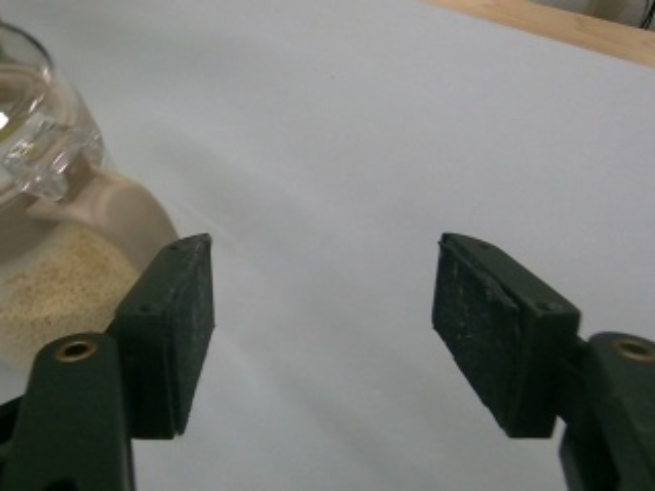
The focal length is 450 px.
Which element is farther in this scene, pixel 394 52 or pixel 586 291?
pixel 394 52

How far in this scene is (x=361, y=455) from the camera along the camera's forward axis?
0.15 meters

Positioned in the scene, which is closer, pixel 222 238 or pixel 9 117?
pixel 9 117

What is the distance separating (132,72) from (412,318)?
10.23 inches

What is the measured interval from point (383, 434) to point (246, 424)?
49mm

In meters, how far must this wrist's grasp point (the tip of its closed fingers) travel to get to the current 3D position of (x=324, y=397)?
0.07

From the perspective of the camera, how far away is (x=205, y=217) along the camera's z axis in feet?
0.72

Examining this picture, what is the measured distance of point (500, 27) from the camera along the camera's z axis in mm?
317

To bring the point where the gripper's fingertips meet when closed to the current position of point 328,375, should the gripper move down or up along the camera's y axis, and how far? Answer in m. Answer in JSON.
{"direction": "down", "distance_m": 0.043}

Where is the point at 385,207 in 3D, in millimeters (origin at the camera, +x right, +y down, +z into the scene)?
(28, -18, 220)

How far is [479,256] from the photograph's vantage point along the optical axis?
91 millimetres

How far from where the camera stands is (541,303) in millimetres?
75

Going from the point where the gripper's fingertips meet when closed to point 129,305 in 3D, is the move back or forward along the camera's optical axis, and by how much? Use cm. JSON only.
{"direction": "back", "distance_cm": 4.3}

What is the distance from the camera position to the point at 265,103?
0.906ft

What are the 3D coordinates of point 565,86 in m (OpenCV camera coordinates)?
(0.140, -0.094, 0.273)

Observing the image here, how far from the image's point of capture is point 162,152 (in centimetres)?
25.2

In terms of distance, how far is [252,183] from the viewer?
0.767 feet

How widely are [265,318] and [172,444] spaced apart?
0.06 meters

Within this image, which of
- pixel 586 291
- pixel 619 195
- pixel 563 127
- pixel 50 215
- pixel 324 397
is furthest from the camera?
pixel 563 127

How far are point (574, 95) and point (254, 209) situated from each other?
197 mm

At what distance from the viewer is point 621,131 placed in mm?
247

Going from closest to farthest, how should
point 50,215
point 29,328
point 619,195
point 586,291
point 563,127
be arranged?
point 50,215, point 29,328, point 586,291, point 619,195, point 563,127

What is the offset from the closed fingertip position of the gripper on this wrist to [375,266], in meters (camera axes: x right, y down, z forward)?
(0.022, 0.003, 0.087)

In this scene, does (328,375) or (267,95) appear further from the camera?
(267,95)

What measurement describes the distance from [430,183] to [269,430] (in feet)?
0.46

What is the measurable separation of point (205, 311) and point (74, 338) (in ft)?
0.10

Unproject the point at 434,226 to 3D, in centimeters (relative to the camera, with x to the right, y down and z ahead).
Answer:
(5.0, -0.9, 21.3)
